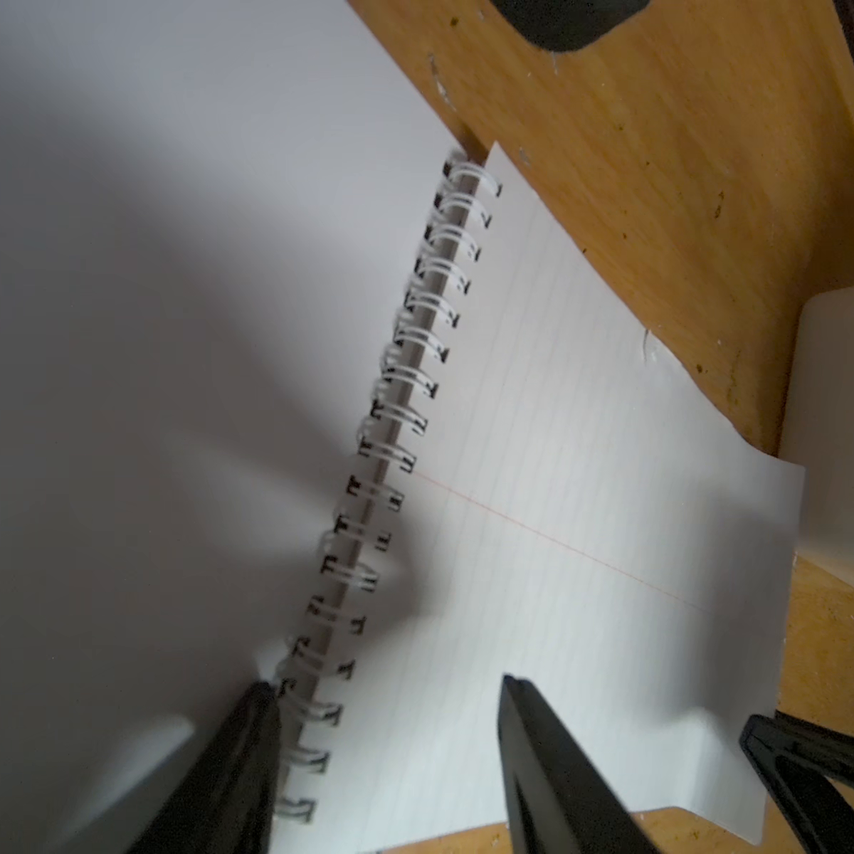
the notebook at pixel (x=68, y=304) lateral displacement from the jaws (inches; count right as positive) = -1.9
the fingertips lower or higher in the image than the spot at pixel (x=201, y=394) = lower
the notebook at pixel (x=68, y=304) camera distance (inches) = 2.9
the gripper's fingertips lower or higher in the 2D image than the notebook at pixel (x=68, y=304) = lower
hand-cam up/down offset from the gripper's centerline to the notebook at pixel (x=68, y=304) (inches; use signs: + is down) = -2.8
